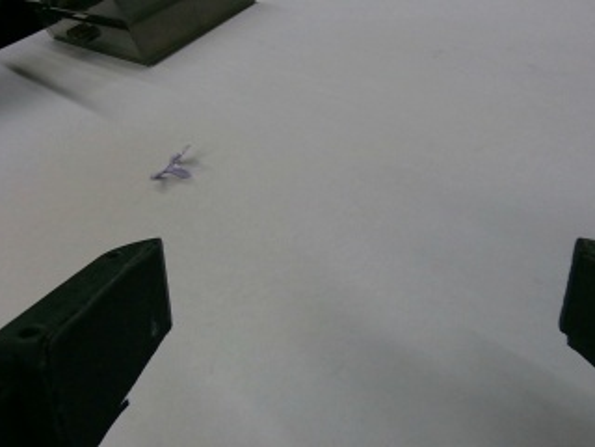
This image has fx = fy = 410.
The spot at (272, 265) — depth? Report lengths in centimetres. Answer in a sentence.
From the viewpoint of this photo, the spot at (272, 265) is 17cm away.

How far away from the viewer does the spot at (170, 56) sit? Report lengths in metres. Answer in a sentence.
In camera coordinates, the spot at (170, 56) has a depth of 0.36m.

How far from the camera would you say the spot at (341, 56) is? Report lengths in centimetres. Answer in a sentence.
The spot at (341, 56) appears at a camera distance of 28cm.

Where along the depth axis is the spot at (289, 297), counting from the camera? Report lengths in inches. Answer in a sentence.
The spot at (289, 297) sits 6in from the camera.

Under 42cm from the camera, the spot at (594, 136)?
yes

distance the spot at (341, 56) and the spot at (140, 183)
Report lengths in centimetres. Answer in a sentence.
The vector from the spot at (341, 56) to the spot at (140, 183) has a length of 16cm.

